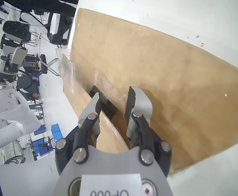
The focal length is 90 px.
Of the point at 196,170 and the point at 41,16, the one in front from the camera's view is the point at 196,170.
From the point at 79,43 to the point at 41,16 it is 439.3 cm.
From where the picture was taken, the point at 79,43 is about 18.6 cm away.
